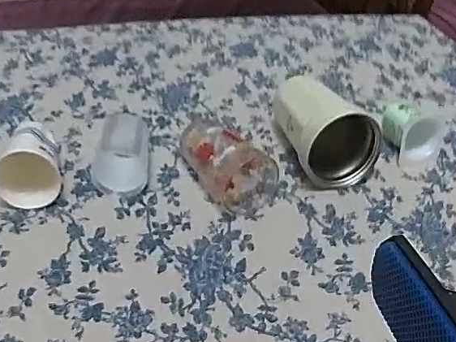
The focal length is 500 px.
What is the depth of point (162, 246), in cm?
45.1
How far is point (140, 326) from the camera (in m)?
0.377
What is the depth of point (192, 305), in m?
0.395
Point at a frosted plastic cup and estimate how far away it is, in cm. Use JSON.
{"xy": [415, 128], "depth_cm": 53.5}
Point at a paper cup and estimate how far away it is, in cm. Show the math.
Position in the image: (27, 176)
Edges: (11, 206), (52, 135)
Size in pixels = sqrt((52 - 11)**2 + (206 - 135)**2) = 82 px
Actual size ~ 8.8 cm
Depth = focal length * actual size / size in pixels = 500 * 8.8 / 82 = 53.7 cm
